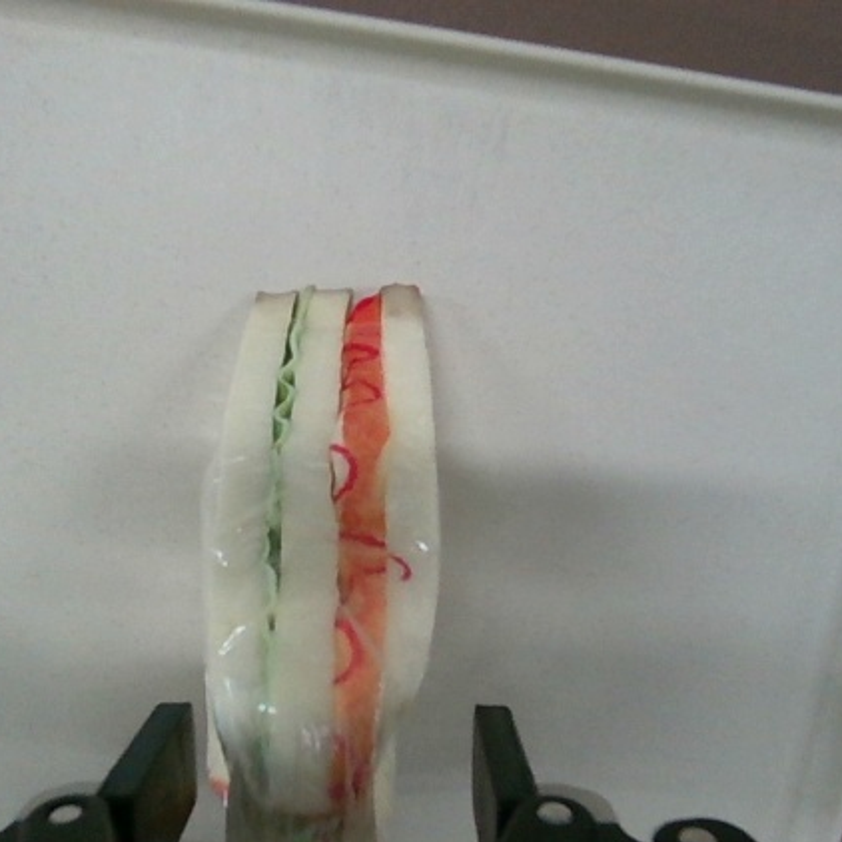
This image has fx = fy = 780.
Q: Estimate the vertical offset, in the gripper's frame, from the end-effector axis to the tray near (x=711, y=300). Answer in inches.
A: up by 3.8
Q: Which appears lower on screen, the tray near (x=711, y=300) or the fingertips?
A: the fingertips
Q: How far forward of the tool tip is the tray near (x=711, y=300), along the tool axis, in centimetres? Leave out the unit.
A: 7.2
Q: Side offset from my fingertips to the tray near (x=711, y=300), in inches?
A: right by 4.0
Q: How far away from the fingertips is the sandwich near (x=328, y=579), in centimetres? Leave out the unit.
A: 3.7
